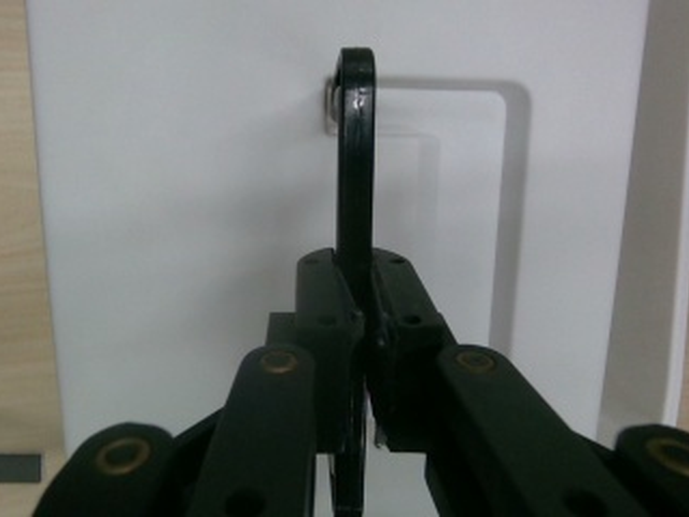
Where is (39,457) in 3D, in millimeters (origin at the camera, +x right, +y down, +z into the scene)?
(-202, 132, 290)

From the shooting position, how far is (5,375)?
0.279 meters

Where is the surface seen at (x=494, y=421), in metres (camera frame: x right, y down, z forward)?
(0.019, 0.021, 0.063)

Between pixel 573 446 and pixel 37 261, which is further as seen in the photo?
pixel 37 261

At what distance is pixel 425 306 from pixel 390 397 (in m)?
0.017

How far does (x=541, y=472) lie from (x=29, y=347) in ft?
1.046

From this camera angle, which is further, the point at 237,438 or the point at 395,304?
the point at 395,304

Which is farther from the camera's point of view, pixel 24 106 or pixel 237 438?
pixel 24 106

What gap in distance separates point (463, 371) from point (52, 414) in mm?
314

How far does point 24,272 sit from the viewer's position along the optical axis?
0.887ft

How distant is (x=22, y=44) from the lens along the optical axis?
0.830 ft

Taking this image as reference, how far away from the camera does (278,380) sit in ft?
0.224

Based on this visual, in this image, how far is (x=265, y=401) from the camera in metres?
0.064

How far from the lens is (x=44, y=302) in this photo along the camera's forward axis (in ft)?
0.910

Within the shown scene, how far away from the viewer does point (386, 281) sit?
0.096m

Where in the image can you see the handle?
(356, 162)

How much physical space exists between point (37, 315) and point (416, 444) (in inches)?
11.17

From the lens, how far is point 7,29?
0.251 m

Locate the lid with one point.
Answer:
(175,216)
